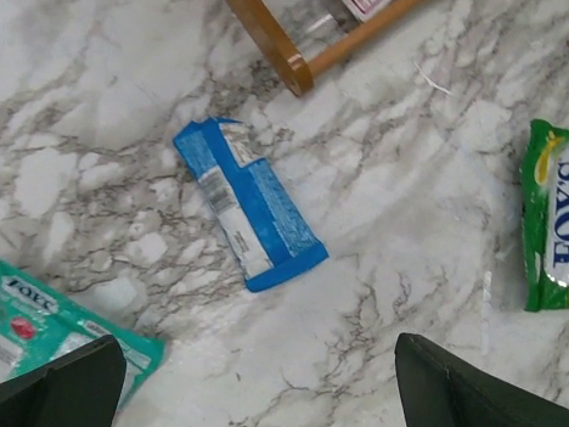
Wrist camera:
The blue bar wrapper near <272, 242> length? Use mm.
About 127 millimeters.
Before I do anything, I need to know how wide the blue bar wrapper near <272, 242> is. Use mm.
About 52 millimeters.
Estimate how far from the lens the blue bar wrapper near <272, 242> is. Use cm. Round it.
About 34 centimeters.
